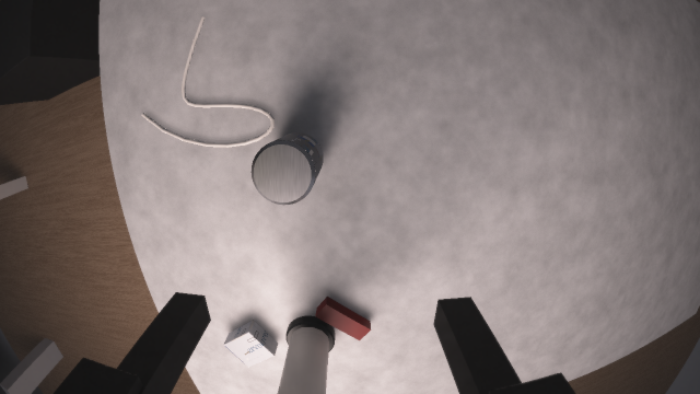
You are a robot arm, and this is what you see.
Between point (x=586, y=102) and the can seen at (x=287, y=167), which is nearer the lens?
can seen at (x=287, y=167)
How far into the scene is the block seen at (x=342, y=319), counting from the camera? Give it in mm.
492
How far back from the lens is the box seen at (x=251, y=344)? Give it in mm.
498
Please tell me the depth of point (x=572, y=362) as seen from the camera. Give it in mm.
587
